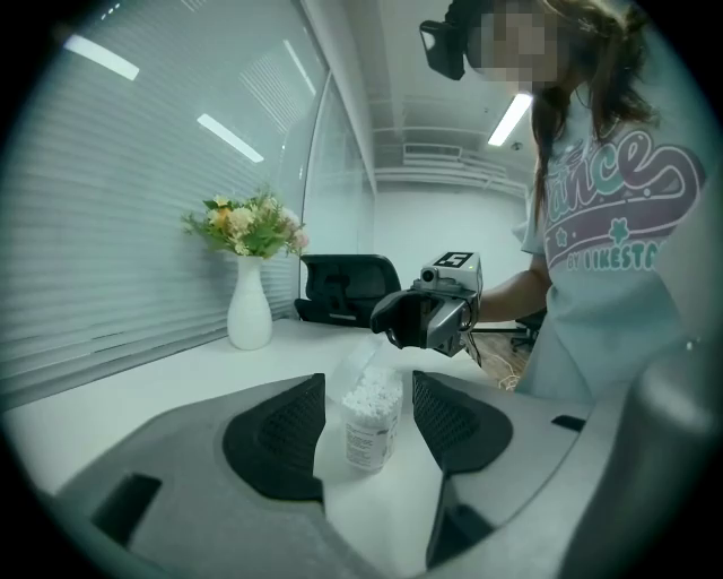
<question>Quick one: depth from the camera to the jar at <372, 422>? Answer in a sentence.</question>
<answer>Looking through the camera, the jar at <372, 422> is about 10cm away.</answer>
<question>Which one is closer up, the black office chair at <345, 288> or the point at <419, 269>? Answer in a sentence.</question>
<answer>Of the black office chair at <345, 288> and the point at <419, 269>, the one in front from the camera's view is the black office chair at <345, 288>.</answer>
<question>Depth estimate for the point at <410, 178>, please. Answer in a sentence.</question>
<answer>From the lens, the point at <410, 178> is about 248cm away.</answer>
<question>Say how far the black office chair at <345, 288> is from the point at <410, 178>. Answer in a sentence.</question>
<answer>As the crow flies, the black office chair at <345, 288> to the point at <410, 178> is 286cm.</answer>
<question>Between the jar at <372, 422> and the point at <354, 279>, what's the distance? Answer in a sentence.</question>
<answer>The vector from the jar at <372, 422> to the point at <354, 279> has a length of 42cm.</answer>
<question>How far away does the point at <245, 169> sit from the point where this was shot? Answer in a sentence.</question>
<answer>The point at <245, 169> is at a depth of 37cm.</answer>
